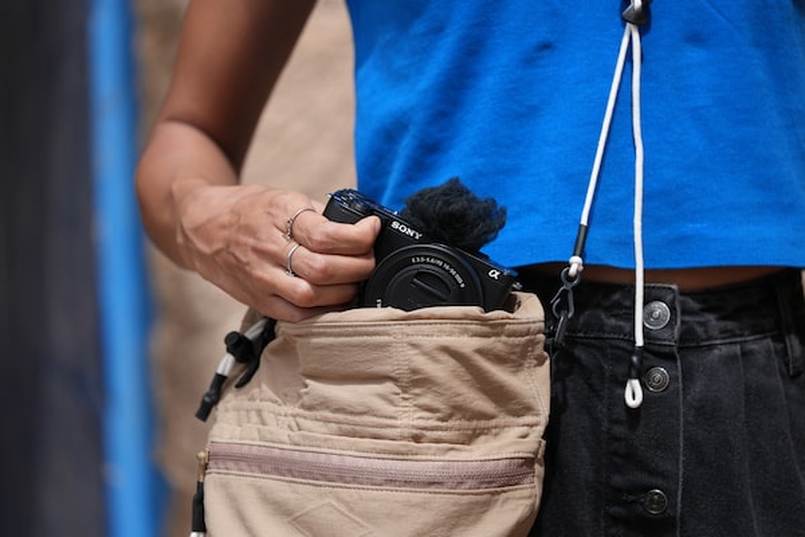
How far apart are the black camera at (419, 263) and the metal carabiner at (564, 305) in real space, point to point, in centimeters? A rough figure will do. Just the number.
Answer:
9
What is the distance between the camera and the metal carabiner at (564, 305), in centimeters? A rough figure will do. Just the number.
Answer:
84
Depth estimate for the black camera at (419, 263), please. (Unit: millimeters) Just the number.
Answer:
813
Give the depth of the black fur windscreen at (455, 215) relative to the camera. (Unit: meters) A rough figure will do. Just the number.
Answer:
0.81
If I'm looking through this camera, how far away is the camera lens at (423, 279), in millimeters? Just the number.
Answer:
815
